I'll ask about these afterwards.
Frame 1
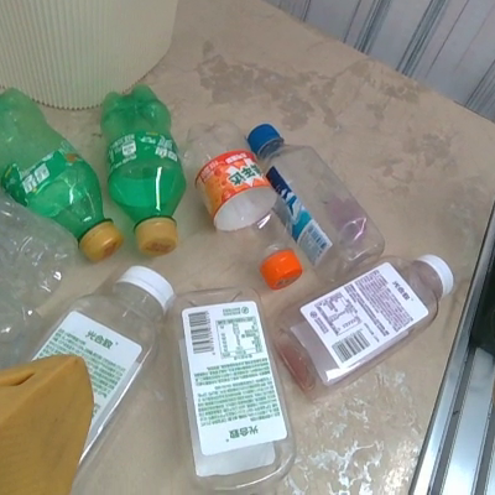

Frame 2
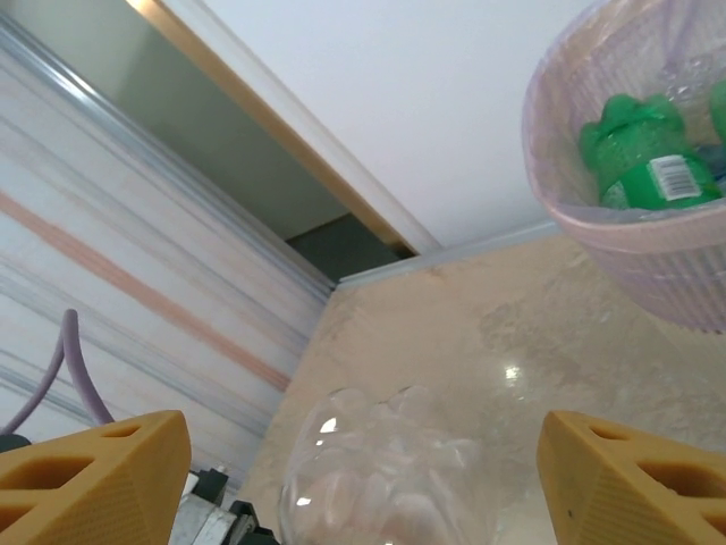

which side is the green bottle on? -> Right
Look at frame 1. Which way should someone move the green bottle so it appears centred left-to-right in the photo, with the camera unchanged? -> Right
